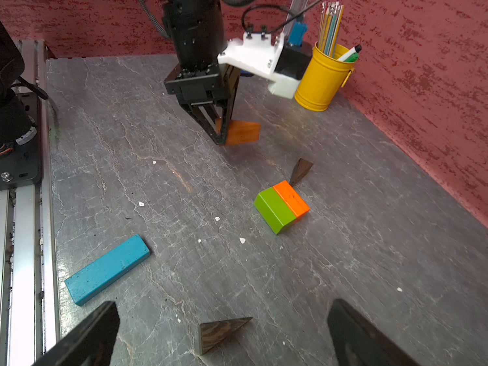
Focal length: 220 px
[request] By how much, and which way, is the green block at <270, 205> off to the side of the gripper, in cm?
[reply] 7.4 right
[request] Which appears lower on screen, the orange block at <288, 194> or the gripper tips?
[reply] the gripper tips
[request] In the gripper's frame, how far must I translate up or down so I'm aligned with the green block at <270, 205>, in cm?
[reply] 7.8 down
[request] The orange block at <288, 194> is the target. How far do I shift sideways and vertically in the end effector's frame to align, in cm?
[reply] 10.5 right, then 7.2 down
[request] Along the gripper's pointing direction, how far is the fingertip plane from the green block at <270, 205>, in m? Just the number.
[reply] 0.226
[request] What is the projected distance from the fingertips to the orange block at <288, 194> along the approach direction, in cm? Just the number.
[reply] 24.8
